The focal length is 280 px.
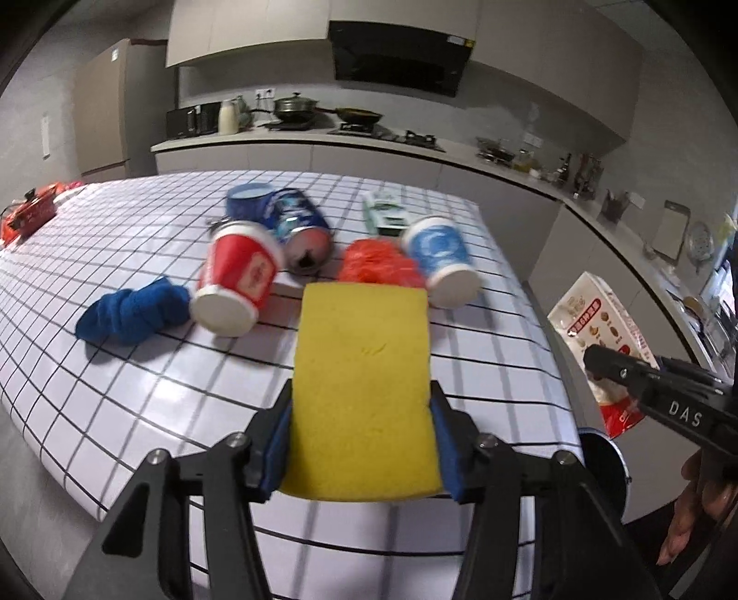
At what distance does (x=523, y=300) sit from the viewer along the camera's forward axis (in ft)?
1.029

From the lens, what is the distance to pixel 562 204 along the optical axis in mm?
1365

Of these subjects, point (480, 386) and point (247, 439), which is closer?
point (247, 439)

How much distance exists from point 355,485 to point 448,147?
6.681ft

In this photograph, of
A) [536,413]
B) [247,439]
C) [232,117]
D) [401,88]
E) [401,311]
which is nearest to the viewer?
[247,439]

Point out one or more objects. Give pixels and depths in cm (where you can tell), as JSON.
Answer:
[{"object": "yellow sponge", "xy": [362, 382], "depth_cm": 10.7}, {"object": "blue-and-white cup", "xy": [441, 261], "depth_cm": 24.7}, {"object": "blue cloth", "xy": [133, 315], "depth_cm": 17.5}, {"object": "blue can", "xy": [300, 230], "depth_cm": 24.6}, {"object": "checked table", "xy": [139, 379], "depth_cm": 16.8}, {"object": "red pot", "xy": [34, 212]}]

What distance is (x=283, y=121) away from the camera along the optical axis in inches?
60.24

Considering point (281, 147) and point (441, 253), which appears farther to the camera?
point (281, 147)

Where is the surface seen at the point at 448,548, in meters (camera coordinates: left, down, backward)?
(-0.051, 0.134, -0.116)

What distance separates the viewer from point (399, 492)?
0.271 feet

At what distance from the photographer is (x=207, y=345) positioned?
8.02 inches

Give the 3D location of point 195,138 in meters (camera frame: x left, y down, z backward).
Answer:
(1.126, -1.214, -1.410)

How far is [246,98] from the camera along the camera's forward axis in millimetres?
1586

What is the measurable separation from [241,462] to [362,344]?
0.068 m

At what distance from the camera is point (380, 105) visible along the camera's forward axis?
160.4 cm

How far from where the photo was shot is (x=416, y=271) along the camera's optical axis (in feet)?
0.773

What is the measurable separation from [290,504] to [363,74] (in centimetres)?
216.3

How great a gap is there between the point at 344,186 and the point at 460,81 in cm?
178.1
